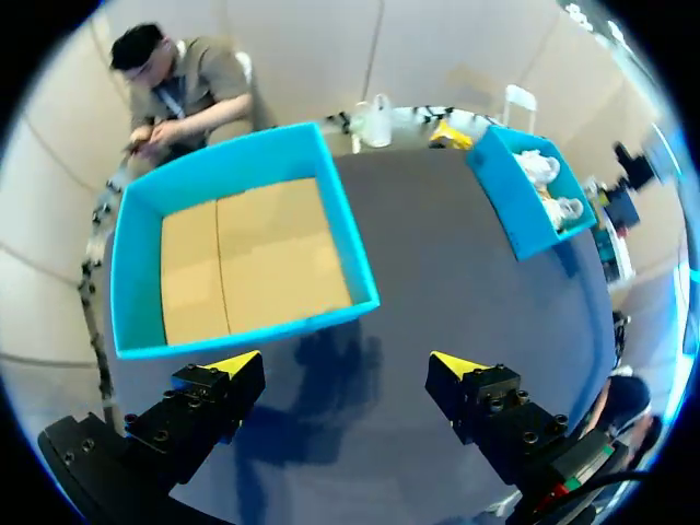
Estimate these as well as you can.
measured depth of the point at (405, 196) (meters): 0.457
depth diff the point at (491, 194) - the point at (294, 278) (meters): 0.097
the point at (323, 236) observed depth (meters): 0.406
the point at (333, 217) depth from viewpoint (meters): 0.357
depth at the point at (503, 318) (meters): 0.404
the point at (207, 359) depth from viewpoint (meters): 0.324
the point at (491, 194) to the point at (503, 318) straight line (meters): 0.303
